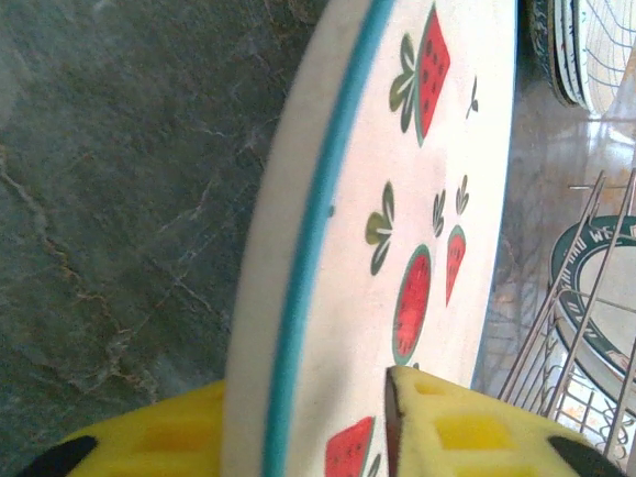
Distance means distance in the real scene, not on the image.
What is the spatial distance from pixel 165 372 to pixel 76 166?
0.049 meters

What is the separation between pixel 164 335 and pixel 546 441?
7.5 cm

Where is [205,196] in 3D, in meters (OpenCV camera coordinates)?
(-0.025, -0.009, 0.096)

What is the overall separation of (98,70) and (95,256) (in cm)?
3.3

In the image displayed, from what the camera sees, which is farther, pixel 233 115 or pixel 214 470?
pixel 233 115

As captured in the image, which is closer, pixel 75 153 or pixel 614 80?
pixel 75 153

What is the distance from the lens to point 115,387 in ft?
0.292

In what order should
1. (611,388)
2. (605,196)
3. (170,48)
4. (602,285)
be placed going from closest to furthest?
1. (170,48)
2. (611,388)
3. (602,285)
4. (605,196)

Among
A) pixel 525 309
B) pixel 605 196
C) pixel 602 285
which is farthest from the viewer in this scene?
pixel 605 196

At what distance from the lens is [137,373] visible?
92 millimetres

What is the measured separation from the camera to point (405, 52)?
0.329 ft

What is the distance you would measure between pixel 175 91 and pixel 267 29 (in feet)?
0.096

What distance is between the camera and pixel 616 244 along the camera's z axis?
1.190 feet

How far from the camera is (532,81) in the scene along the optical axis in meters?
0.260

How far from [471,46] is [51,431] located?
0.522 ft

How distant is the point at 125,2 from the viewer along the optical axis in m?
0.075

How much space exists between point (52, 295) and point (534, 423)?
0.083 metres

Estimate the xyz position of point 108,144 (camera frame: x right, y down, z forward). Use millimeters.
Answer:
(-38, -17, 78)

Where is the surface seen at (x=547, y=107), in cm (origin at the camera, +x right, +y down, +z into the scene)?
(16.2, -9.3, 29.9)

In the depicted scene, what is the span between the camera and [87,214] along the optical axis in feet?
0.255

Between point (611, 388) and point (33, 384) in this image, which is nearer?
point (33, 384)

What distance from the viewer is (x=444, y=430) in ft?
0.229

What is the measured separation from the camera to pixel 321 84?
62 millimetres
